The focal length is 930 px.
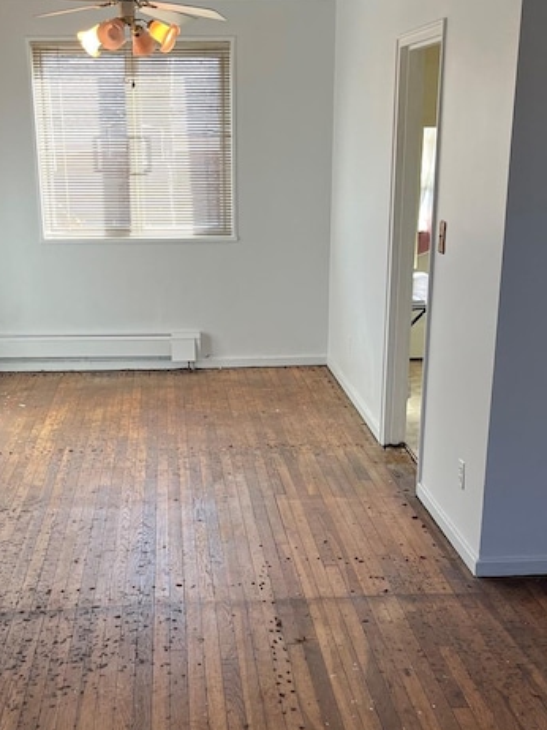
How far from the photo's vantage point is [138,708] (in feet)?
9.21

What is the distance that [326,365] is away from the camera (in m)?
7.11

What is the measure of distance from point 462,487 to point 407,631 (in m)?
0.83

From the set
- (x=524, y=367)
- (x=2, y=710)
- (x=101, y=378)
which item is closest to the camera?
(x=2, y=710)

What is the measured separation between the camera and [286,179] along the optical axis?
6.89 metres

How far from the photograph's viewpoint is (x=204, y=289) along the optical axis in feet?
23.0

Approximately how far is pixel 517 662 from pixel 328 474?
191 centimetres

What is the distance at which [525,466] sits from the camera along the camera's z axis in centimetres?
365

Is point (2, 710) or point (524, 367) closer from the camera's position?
point (2, 710)

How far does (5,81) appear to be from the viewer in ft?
21.7

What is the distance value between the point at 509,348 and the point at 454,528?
35.2 inches

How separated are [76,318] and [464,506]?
3.93 metres

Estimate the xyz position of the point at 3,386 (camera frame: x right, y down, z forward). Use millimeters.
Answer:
(-1922, 154, 6582)

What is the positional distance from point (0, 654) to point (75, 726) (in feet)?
1.73

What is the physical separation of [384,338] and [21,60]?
10.9ft

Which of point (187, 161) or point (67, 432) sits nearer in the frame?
point (67, 432)

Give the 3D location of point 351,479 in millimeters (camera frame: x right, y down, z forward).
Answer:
(406, 597, 4807)

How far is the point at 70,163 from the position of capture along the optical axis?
6804 mm

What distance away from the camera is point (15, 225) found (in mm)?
6803

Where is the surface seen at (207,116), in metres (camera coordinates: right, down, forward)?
(-0.47, -1.73, 6.82)

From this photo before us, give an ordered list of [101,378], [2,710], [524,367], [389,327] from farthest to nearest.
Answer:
[101,378] → [389,327] → [524,367] → [2,710]

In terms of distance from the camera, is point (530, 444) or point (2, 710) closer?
point (2, 710)

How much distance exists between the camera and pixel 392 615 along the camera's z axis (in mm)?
3399
